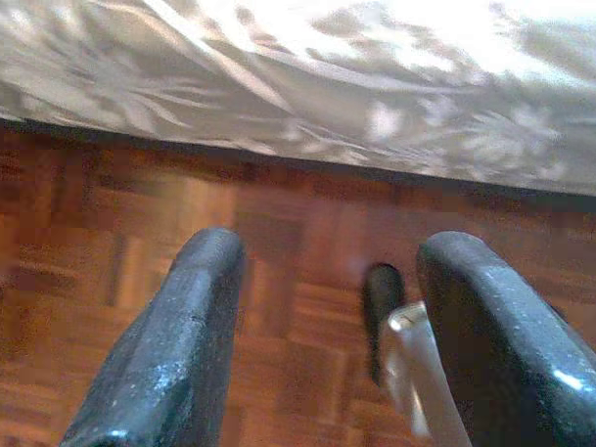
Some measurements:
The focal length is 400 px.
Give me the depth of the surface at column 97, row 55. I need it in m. 0.306 m
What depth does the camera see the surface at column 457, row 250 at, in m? 0.088 m
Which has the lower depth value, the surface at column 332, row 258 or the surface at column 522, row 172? The surface at column 522, row 172
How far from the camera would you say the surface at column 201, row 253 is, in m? 0.083 m
